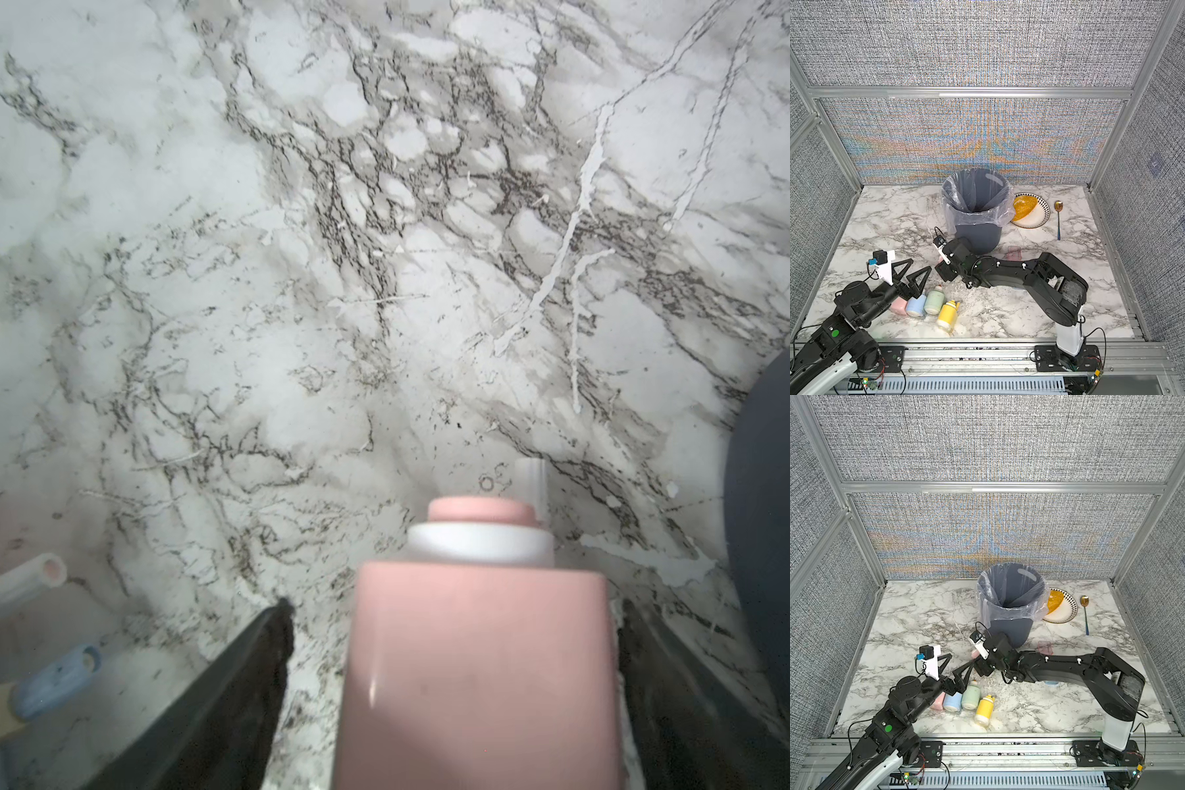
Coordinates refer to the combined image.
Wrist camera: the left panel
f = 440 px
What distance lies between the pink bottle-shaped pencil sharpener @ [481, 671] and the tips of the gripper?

Something like 0.7 in.

